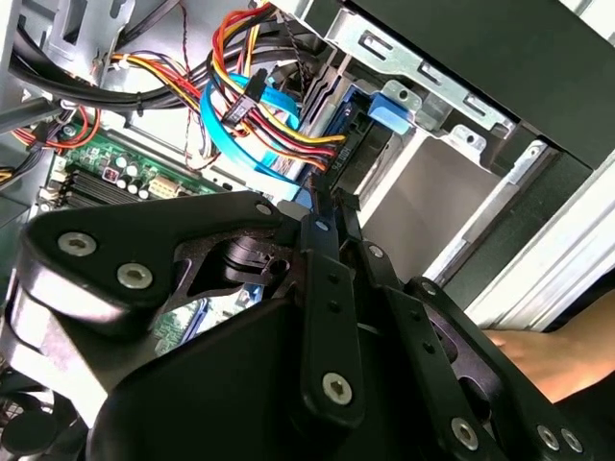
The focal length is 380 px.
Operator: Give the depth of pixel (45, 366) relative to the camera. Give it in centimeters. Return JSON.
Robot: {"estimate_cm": 7.3}
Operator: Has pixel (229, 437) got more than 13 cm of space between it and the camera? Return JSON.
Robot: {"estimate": false}
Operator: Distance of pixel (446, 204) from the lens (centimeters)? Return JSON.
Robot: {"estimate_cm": 22.2}
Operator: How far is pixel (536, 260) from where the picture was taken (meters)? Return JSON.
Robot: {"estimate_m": 0.388}
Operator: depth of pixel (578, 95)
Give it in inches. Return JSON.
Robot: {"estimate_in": 5.6}
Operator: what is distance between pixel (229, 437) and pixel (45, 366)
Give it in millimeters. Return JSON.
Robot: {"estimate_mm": 43}
